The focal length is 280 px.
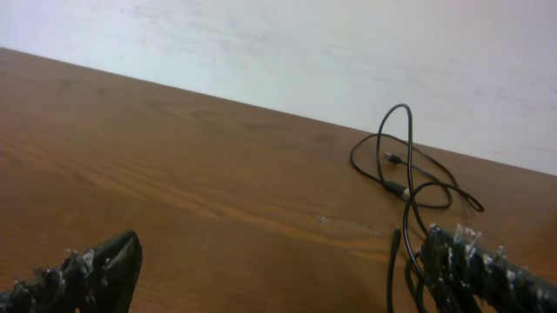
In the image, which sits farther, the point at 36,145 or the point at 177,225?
the point at 36,145

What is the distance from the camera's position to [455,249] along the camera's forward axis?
7.8cm

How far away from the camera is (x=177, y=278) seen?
0.259 metres

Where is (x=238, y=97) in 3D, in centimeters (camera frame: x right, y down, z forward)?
(-8.2, -12.7, 62.5)

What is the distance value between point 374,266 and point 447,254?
0.252m

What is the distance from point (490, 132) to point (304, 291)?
21.03 inches

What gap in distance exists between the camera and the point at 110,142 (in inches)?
16.61

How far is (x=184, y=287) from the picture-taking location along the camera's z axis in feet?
0.831

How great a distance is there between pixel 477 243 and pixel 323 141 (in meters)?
0.281

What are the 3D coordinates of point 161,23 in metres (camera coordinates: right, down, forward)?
(-0.234, -0.271, 0.574)

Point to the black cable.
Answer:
(409, 175)

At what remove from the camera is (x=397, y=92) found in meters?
0.560

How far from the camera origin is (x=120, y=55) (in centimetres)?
62.4

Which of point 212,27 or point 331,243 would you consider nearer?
point 331,243

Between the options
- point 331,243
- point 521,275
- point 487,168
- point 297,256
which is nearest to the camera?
point 521,275

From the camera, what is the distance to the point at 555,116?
530 millimetres

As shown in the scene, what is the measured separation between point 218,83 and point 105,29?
26.7 centimetres

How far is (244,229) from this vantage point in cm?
32.2
